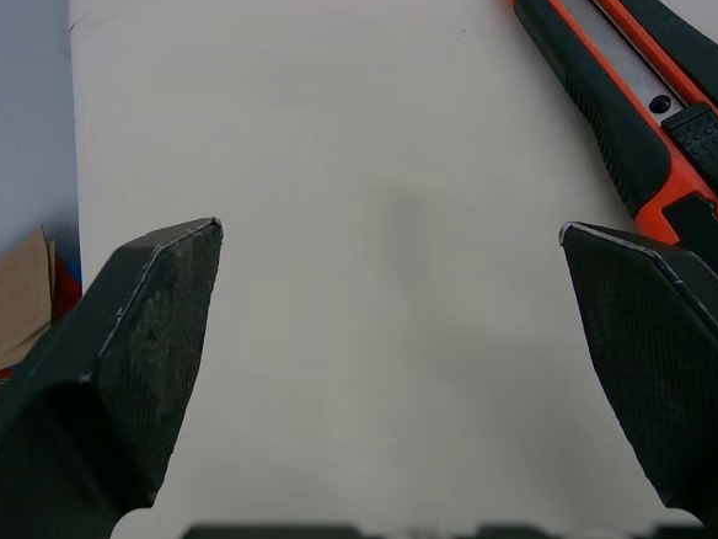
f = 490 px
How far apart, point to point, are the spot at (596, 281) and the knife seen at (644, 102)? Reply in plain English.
It comes to 3.2 in.
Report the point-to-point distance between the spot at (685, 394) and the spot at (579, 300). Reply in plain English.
My estimate is 1.3 in.
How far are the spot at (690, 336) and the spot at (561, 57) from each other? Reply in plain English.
About 4.7 in, straight-line.
